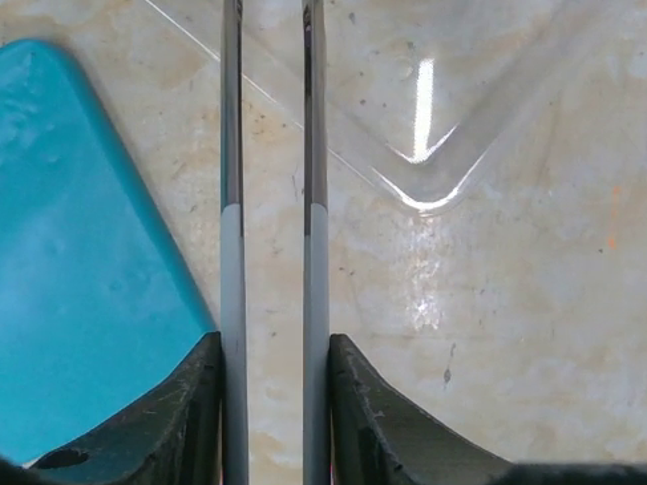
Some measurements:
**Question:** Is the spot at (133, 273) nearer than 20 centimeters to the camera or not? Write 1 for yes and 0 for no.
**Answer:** 0

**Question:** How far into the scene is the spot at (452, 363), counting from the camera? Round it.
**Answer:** ~30 centimeters

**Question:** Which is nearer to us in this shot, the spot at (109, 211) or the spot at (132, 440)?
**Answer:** The spot at (132, 440)

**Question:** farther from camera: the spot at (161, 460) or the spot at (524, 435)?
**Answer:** The spot at (524, 435)

